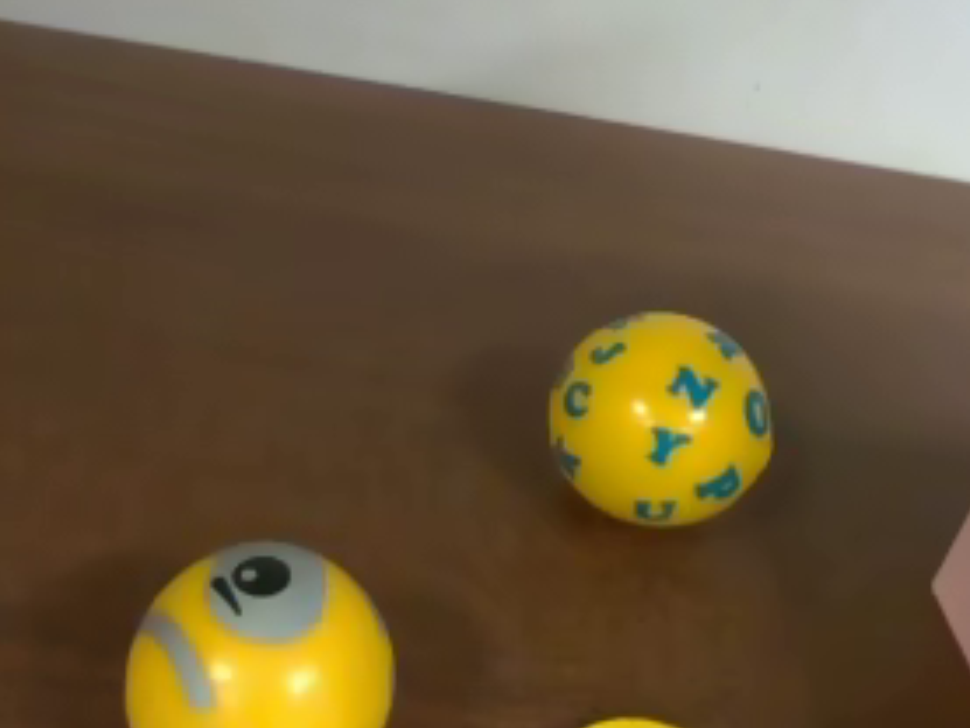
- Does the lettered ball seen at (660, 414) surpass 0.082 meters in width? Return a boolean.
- False
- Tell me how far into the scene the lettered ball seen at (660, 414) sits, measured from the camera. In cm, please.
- The lettered ball seen at (660, 414) has a depth from the camera of 31.8 centimeters.
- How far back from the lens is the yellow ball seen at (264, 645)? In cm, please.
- Measured from the camera, the yellow ball seen at (264, 645) is 22.7 centimeters away.
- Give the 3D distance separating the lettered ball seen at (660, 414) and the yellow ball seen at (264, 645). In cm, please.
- The distance separating the lettered ball seen at (660, 414) and the yellow ball seen at (264, 645) is roughly 13.5 centimeters.
